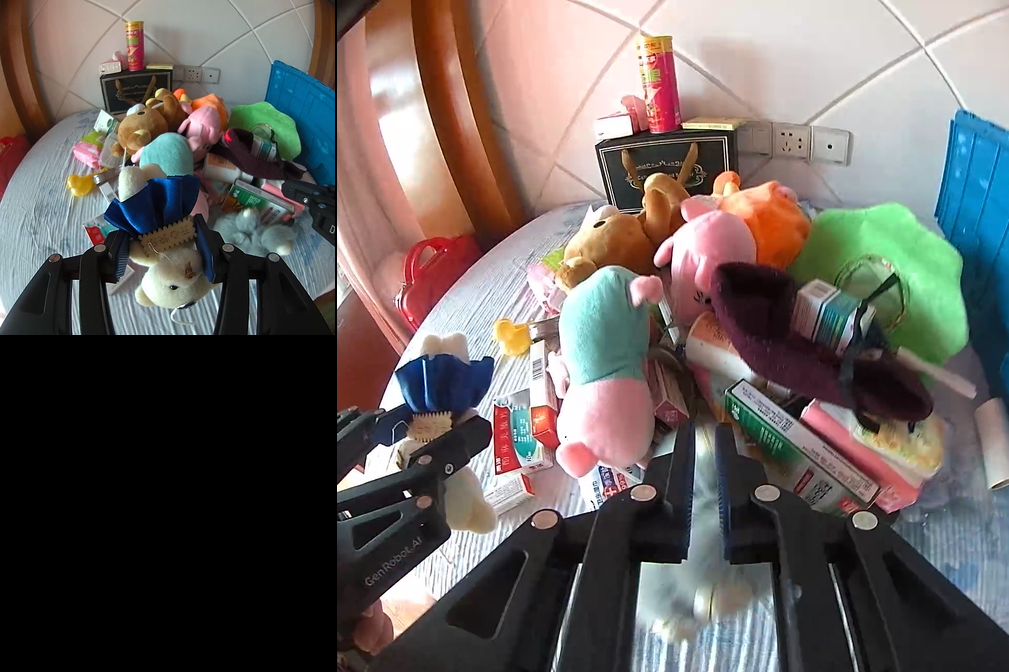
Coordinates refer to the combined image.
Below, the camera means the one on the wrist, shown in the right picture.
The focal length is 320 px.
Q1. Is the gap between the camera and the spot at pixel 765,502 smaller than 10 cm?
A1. yes

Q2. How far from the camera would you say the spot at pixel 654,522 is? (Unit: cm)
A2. approximately 7.3 cm

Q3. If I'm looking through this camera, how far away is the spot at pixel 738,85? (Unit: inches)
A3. approximately 17.5 in

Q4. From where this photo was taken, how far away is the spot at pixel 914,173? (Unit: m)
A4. approximately 0.444 m

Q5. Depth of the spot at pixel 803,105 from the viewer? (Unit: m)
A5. approximately 0.443 m

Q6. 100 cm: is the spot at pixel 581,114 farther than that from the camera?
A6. no

